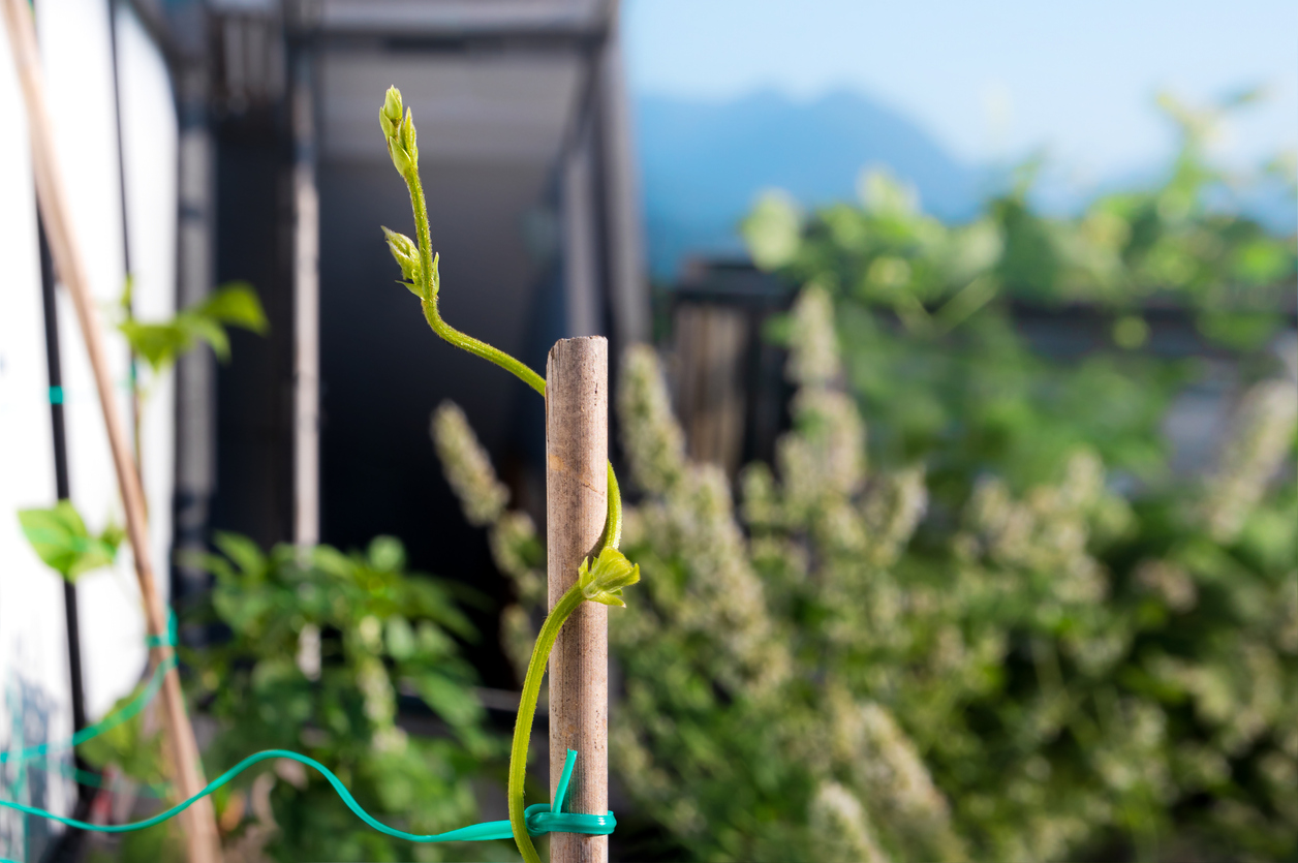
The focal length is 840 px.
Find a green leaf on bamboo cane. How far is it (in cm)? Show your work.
Location: (195, 326)
Edges: (130, 344), (259, 306)
Size in the image = √((259 - 130)² + (344 - 306)²) = 134 px
Physical size ≈ 5.4 cm
Distance from the camera = focal length × physical size / size in the image = 840 × 5.4 / 134 = 33.9 cm
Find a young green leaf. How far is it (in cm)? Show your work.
Location: (67, 540)
Edges: (19, 517), (112, 559)
Size in the image = √((112 - 19)² + (559 - 517)²) = 102 px
Physical size ≈ 3.4 cm
Distance from the camera = focal length × physical size / size in the image = 840 × 3.4 / 102 = 28.0 cm
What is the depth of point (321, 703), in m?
0.333
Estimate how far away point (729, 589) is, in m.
0.421
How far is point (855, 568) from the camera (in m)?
0.465
